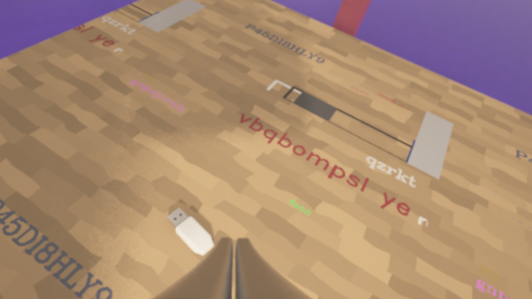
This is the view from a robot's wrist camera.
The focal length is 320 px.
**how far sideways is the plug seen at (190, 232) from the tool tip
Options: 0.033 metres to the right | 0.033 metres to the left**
0.033 metres to the left

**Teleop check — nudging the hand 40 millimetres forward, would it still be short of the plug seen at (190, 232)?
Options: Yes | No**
Yes

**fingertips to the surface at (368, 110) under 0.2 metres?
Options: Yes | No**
No

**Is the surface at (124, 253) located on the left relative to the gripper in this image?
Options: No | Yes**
Yes

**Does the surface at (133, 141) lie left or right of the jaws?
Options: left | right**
left

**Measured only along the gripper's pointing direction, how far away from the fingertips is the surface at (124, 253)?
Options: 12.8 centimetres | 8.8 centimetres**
8.8 centimetres

